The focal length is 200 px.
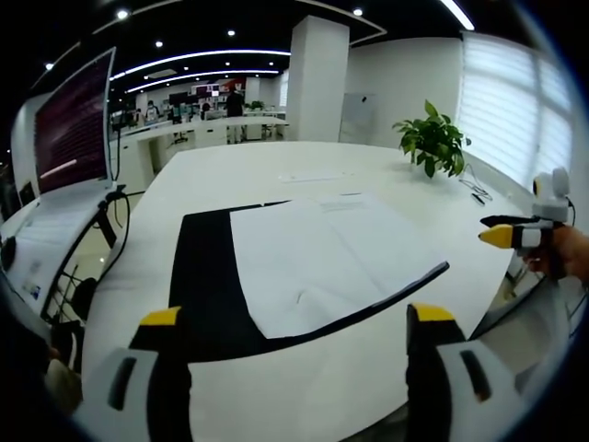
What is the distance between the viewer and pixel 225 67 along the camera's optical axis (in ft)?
15.601

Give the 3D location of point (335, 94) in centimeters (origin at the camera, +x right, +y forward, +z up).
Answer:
(60.3, 250.9, 196.6)

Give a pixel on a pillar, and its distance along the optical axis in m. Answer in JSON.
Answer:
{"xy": [317, 77], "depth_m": 2.261}

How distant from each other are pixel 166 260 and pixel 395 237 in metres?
0.431

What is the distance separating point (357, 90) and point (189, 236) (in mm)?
3889

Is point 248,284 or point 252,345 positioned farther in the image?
point 248,284

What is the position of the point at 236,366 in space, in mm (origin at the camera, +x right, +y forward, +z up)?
(-65, 159, -157)

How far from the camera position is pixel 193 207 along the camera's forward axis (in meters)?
0.414

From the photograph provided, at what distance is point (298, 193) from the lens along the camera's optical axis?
0.499 m

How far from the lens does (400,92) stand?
7.103 feet

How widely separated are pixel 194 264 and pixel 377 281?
28.5cm

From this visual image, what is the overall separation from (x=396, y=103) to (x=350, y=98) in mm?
1033

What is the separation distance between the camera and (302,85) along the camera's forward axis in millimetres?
2276

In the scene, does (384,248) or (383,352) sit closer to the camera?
(383,352)

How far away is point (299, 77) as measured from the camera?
7.494 feet

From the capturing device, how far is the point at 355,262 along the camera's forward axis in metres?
0.293

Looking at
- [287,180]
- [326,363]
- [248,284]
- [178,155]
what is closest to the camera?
[326,363]

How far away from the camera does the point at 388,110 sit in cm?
248.6
